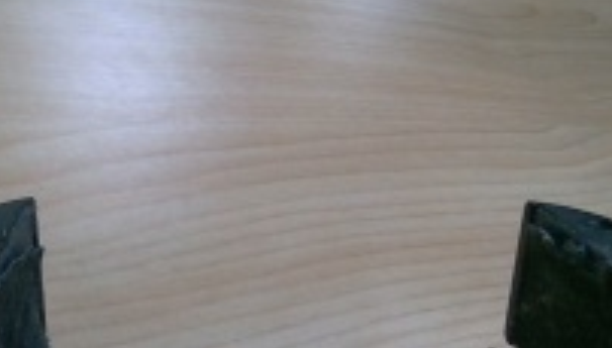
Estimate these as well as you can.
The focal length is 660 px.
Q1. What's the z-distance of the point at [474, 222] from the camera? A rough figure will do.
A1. 8 inches

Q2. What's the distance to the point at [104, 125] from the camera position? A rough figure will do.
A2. 7 inches

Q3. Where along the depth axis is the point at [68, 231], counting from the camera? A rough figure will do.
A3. 6 inches

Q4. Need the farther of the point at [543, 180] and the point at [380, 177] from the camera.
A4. the point at [543, 180]

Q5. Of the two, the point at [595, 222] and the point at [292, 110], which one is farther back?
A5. the point at [292, 110]

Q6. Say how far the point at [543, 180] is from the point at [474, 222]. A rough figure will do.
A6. 2 inches

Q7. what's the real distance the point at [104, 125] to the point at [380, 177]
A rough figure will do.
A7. 3 inches

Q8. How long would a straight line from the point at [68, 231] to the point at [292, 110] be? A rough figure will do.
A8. 4 inches

